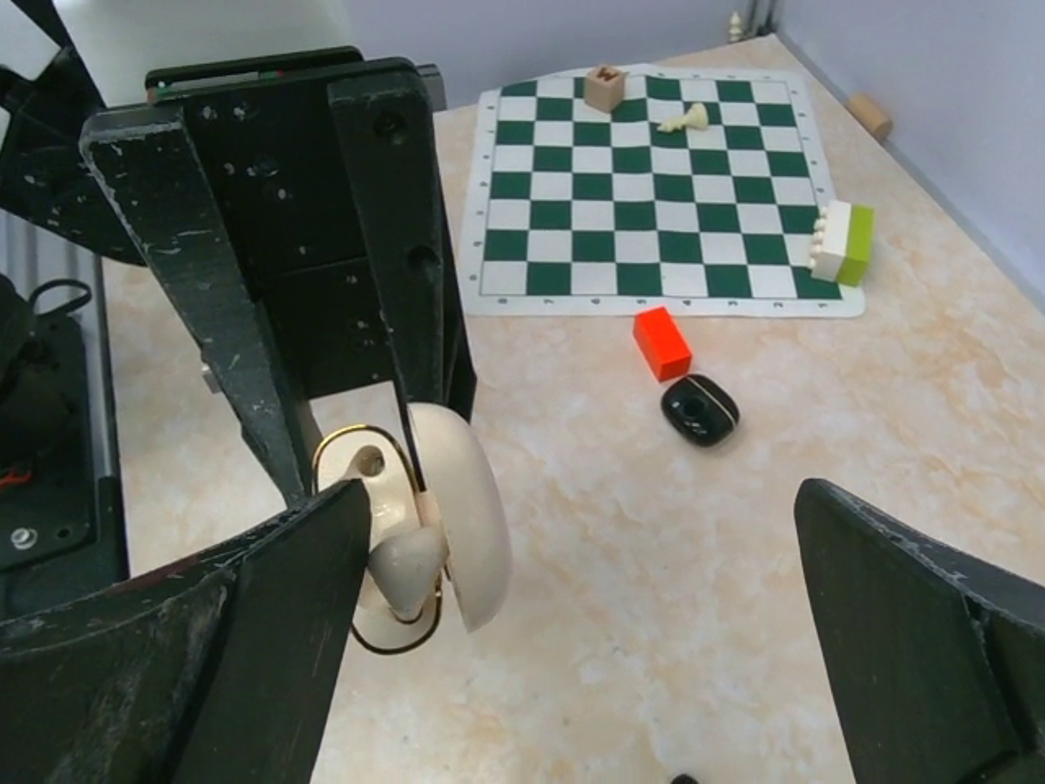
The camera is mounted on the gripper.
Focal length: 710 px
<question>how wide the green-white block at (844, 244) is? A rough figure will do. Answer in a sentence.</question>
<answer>The width across the green-white block at (844, 244) works out to 5 centimeters.</answer>
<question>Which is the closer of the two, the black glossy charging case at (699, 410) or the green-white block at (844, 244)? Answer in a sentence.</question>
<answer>Between the green-white block at (844, 244) and the black glossy charging case at (699, 410), the nearer to the camera turns out to be the black glossy charging case.</answer>
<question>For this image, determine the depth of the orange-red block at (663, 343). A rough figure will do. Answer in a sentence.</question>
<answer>The estimated depth of the orange-red block at (663, 343) from the camera is 52 centimeters.</answer>
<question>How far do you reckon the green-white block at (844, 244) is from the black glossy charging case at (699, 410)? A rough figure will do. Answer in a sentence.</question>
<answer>The green-white block at (844, 244) and the black glossy charging case at (699, 410) are 20 centimeters apart.</answer>
